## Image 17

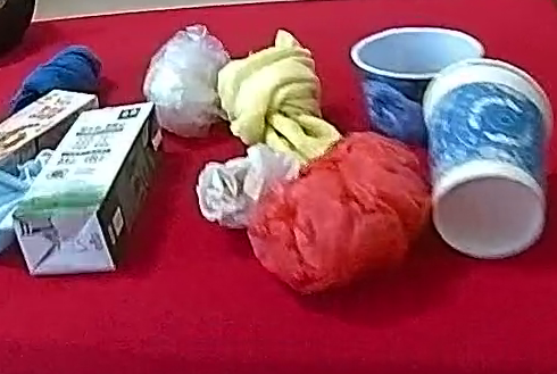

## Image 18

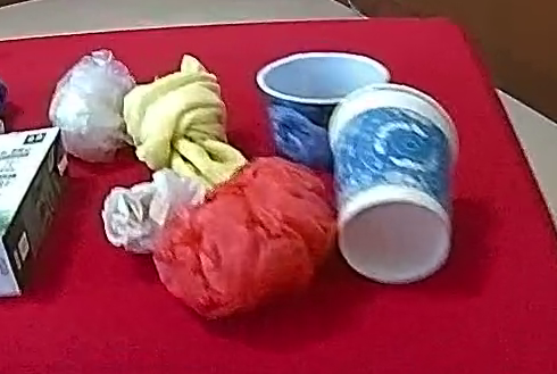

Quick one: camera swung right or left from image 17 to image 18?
right
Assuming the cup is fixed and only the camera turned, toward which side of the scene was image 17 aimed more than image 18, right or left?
left
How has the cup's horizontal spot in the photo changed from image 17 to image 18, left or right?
left
